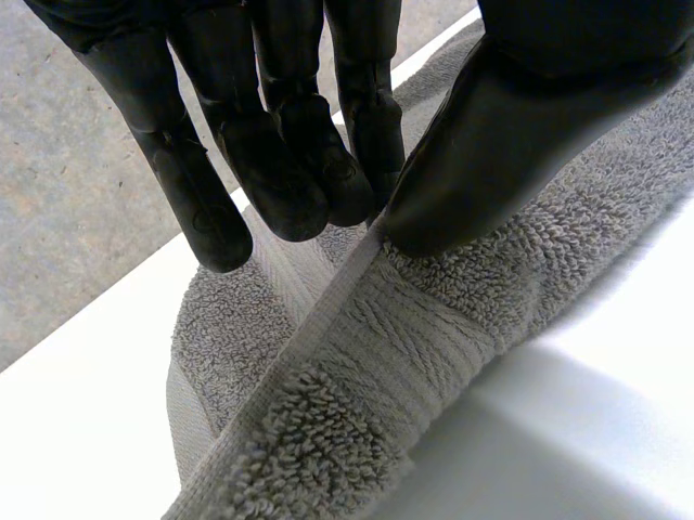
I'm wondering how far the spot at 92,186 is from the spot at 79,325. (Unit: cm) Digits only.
18.1
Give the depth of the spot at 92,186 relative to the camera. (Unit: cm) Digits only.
55.4
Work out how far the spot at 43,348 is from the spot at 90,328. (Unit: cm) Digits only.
7.6
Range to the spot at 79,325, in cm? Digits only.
54.1
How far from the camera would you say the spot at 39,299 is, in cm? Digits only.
54.8
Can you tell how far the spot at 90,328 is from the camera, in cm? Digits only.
52.2
